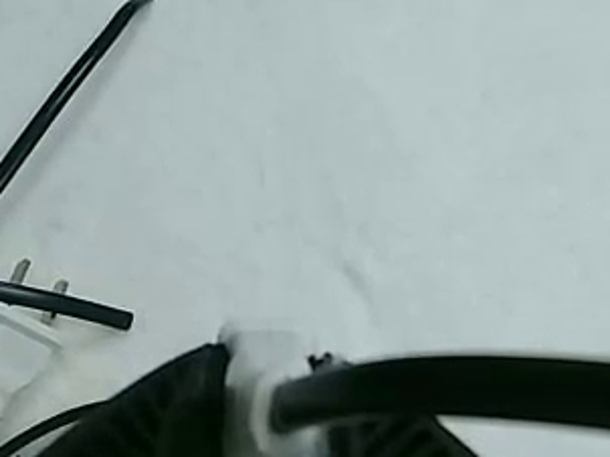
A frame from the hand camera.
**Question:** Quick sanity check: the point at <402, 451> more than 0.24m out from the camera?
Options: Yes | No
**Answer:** No

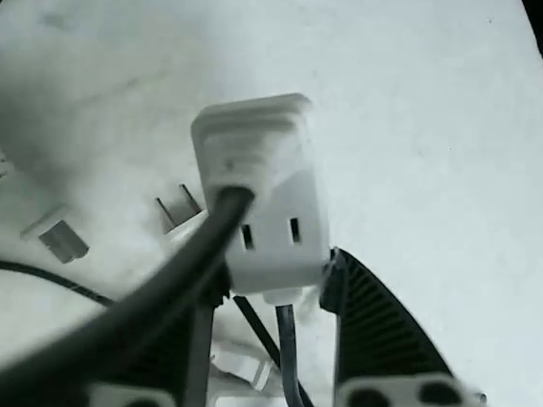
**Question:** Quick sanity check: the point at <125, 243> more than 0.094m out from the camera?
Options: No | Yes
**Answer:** Yes

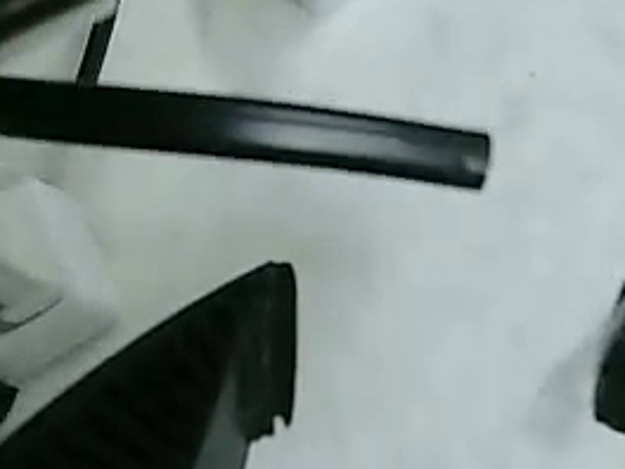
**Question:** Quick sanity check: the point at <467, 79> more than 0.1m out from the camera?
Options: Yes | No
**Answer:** Yes

